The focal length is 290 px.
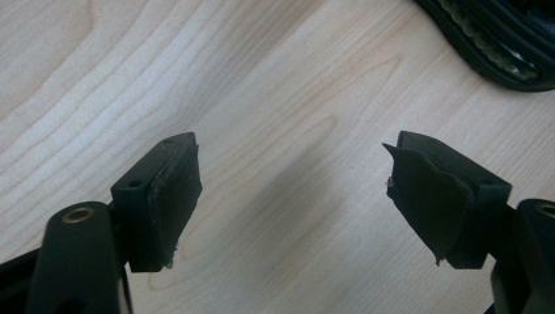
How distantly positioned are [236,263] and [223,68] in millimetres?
100

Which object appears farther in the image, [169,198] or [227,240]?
[227,240]

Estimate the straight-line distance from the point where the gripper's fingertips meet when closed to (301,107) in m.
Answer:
0.05

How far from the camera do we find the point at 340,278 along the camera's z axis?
0.473 ft

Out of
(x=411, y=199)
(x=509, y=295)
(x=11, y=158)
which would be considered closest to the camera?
(x=509, y=295)

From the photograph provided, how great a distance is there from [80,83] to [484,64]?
209mm

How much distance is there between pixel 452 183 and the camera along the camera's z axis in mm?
73

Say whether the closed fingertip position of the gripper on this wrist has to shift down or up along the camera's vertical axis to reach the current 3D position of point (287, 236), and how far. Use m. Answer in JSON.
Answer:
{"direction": "down", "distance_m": 0.045}

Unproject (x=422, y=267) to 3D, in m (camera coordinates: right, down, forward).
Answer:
(0.075, 0.057, 0.147)

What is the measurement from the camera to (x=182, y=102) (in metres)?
0.14

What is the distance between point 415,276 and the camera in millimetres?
146

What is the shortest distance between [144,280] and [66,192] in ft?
0.19

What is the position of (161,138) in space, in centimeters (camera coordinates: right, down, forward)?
(-5.9, -1.0, 14.4)

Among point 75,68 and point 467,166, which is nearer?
point 467,166

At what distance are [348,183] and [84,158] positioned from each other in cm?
13.4

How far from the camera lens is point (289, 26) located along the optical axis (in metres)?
0.15

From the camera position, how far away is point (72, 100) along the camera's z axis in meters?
0.14

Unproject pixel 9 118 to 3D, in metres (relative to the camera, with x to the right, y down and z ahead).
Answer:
(-0.133, -0.019, 0.141)

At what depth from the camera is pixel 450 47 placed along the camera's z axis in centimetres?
15.4

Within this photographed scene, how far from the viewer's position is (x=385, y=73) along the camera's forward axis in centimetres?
15.2

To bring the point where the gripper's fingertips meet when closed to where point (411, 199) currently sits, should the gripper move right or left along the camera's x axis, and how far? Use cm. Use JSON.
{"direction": "right", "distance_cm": 3.9}

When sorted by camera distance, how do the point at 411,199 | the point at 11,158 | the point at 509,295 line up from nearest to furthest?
the point at 509,295
the point at 411,199
the point at 11,158

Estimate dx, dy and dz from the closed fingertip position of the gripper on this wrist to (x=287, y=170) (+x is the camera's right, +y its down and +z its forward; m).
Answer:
(0.000, 0.012, 0.039)

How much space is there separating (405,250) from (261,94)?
110mm

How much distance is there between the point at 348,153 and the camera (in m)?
0.15

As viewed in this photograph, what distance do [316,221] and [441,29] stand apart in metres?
0.12
